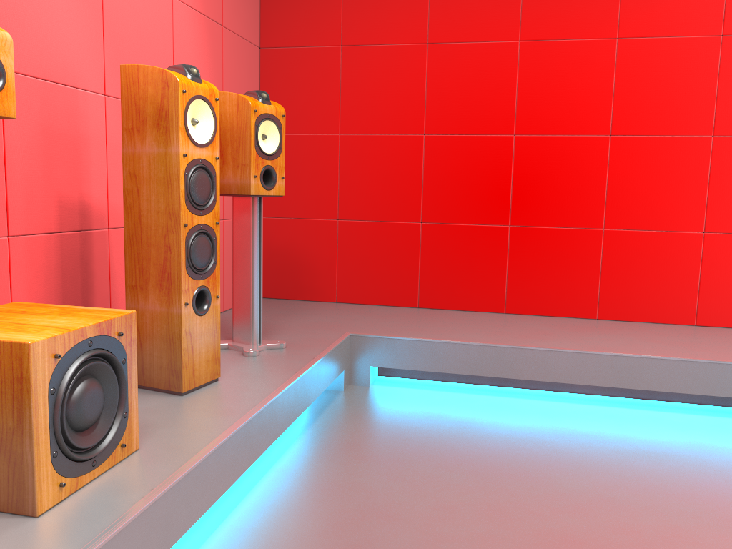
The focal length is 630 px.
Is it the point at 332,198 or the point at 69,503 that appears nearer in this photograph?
the point at 69,503

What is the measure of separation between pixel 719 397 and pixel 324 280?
215cm

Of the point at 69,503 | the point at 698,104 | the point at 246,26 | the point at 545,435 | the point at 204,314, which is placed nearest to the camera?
the point at 69,503

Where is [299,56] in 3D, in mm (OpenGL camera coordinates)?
(-387, 1278, -3710)

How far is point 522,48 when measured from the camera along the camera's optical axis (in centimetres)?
343

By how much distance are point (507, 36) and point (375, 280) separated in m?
1.54

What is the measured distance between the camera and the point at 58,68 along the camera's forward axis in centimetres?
213

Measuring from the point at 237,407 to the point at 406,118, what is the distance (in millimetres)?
2209

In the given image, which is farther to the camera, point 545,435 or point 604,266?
point 604,266

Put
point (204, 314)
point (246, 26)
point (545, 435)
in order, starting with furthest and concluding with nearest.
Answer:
point (246, 26) > point (545, 435) > point (204, 314)

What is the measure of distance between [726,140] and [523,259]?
1.18 m

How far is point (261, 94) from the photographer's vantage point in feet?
8.18

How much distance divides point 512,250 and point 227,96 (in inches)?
72.2

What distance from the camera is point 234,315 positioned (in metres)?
2.67

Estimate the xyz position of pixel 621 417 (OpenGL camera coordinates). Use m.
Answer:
(1.08, -0.60, -2.68)

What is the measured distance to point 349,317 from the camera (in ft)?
11.1

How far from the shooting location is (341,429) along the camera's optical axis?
246 centimetres

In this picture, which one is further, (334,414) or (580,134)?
(580,134)

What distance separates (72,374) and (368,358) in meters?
1.79

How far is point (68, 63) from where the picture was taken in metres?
2.17

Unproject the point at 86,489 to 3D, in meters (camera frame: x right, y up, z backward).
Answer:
(-0.62, -0.47, -1.39)

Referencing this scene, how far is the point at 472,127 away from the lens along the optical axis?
11.6 feet

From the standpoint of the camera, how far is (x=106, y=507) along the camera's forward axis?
132 cm
